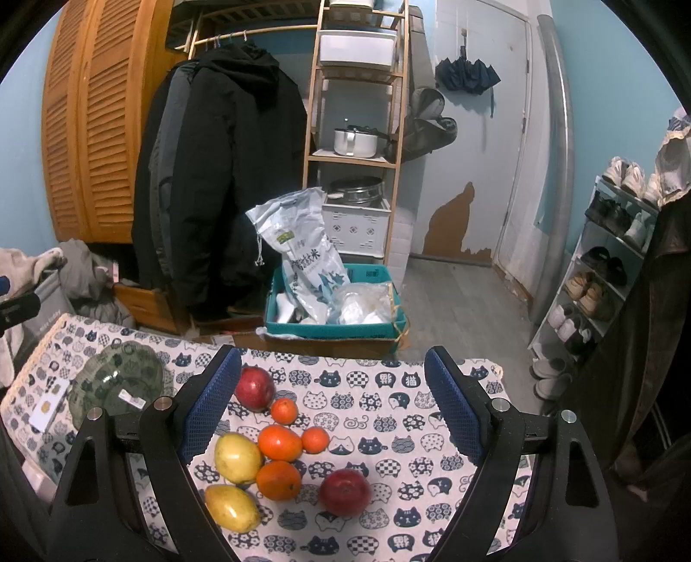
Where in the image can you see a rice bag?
(303, 255)

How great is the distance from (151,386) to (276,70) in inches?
35.89

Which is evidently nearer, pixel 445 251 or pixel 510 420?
pixel 510 420

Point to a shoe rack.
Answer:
(604, 268)

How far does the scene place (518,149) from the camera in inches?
51.43

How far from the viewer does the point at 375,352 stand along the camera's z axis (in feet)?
2.283

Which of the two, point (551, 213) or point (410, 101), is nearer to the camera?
point (410, 101)

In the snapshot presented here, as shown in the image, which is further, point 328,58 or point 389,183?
point 389,183

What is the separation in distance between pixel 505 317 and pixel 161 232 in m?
1.625

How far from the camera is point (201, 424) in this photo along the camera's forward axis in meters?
0.072

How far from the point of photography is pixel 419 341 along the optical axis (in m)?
1.114

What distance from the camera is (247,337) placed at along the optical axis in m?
0.844

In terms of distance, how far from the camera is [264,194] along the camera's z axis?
677 millimetres

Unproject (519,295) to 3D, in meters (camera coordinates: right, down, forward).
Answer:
(1.225, 0.101, 1.453)

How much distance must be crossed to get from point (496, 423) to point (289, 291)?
0.664 metres

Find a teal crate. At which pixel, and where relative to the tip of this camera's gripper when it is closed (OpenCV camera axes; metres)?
[336,331], offset (0.004, 0.087, 0.505)

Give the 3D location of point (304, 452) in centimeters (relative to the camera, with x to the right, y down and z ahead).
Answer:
(-4.6, 27.2, 35.5)

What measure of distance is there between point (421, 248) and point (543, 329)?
987 millimetres

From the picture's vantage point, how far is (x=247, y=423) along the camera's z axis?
0.383 meters

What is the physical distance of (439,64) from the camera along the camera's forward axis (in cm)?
102.7
